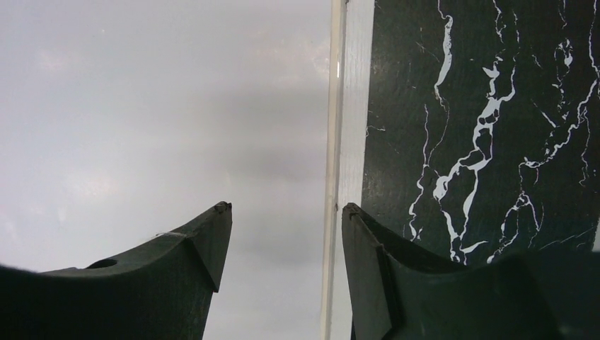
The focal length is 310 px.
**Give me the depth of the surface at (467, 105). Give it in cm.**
Its depth is about 23.4 centimetres.

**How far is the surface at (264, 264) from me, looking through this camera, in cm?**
Roughly 24.5 centimetres from the viewpoint.

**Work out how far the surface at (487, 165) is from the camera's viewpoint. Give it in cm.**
Roughly 24.7 centimetres.

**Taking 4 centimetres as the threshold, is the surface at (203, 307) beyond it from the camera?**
Yes

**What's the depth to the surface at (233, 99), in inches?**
8.4 inches.

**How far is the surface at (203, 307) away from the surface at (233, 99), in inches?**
Somewhere around 5.8 inches.

